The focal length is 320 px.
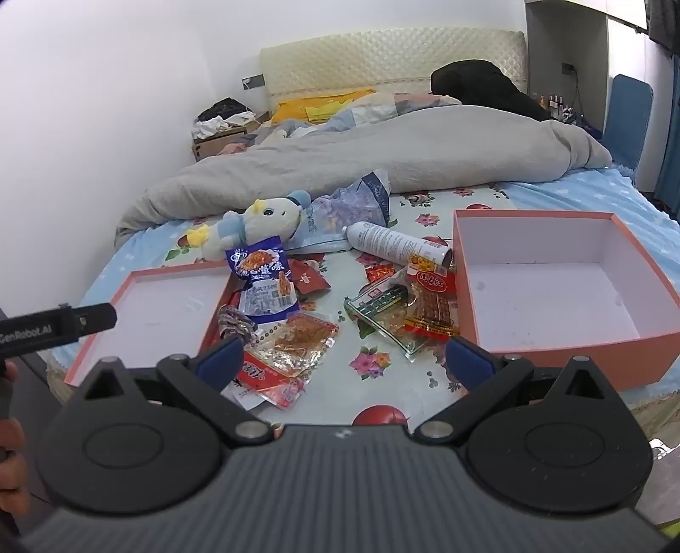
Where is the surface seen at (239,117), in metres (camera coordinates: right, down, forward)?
(-0.718, -0.991, 1.906)

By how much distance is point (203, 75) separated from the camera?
188.4 centimetres

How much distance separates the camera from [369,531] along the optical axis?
33mm

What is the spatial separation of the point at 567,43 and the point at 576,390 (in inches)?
98.61

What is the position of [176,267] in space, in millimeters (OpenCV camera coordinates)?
(-389, 12, 652)

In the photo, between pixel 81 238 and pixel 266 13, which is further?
pixel 266 13

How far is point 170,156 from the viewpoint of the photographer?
1.62m

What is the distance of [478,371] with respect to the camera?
0.309ft

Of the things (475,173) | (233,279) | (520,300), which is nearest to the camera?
(520,300)

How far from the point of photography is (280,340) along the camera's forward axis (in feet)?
1.51

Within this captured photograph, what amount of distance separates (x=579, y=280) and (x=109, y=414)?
65.0cm

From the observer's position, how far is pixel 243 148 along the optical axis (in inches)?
53.05

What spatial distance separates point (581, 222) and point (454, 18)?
187.9 centimetres

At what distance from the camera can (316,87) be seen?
1.88m

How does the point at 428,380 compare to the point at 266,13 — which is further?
the point at 266,13

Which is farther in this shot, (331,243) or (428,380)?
(331,243)

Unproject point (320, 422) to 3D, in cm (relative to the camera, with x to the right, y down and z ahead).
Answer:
(-3.2, 20.5, 36.8)

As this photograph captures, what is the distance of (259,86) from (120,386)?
2411mm

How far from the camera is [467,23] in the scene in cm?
151.8

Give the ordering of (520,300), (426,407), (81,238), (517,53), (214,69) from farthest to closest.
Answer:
1. (214,69)
2. (517,53)
3. (81,238)
4. (520,300)
5. (426,407)

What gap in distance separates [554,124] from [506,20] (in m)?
1.39

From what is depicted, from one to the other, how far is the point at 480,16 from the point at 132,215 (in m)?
2.26

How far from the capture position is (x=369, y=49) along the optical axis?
1698 millimetres
